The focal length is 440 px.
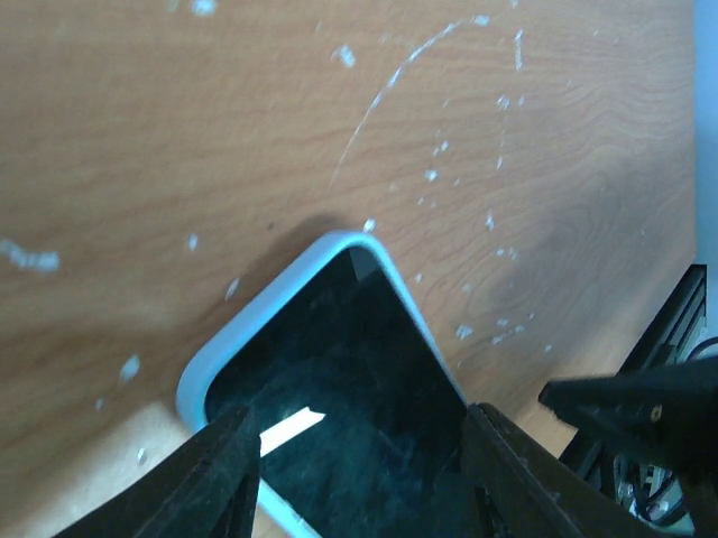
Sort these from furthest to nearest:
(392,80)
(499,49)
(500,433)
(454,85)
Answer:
1. (499,49)
2. (454,85)
3. (392,80)
4. (500,433)

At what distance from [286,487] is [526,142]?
7.87 inches

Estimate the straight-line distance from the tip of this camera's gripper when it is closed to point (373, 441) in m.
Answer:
0.05

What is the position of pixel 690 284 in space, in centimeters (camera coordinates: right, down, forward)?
(41.7, 1.7, 54.0)

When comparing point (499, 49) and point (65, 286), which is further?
point (499, 49)

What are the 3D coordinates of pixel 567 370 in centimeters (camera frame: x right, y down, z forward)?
(13.6, 6.4, 28.1)

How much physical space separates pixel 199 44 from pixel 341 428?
11.1 centimetres

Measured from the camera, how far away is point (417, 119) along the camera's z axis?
168 millimetres

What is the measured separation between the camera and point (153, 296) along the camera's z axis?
10.4cm

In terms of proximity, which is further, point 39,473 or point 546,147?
point 546,147

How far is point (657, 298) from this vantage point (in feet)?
1.42

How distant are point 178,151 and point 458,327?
135 mm

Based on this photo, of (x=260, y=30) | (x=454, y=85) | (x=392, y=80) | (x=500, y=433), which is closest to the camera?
(x=500, y=433)

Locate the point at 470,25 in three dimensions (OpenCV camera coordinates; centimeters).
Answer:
(5.0, -10.7, 18.9)

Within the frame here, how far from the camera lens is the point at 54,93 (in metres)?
0.09

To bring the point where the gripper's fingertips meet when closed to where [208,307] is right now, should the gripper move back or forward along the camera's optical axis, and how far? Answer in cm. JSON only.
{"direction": "forward", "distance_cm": 1.9}

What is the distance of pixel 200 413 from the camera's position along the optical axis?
10.2 centimetres

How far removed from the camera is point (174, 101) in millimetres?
106

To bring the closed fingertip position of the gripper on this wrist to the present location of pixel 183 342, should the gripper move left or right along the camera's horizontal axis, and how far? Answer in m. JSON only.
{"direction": "left", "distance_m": 0.045}

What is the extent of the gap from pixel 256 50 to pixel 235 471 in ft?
0.34

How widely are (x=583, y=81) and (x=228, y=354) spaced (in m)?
0.28

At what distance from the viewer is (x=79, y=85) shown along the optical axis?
0.09 m

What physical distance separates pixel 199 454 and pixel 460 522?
142 mm

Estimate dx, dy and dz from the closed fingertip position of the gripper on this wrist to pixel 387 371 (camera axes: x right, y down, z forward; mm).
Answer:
(9, -2, 47)

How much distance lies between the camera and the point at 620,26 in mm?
322

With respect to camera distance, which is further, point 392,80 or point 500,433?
point 392,80

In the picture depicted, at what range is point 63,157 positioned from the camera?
9.1 centimetres
